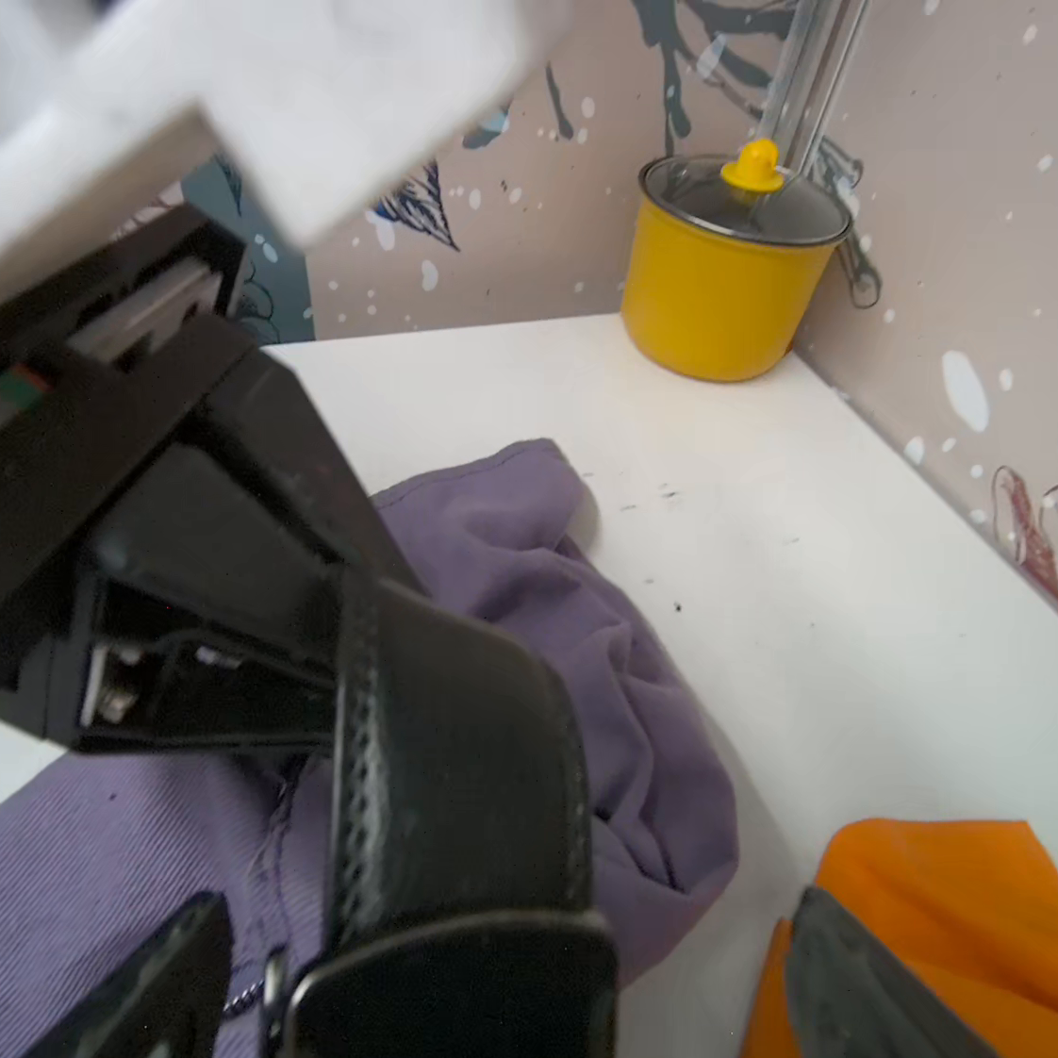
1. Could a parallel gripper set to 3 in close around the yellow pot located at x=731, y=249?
No.
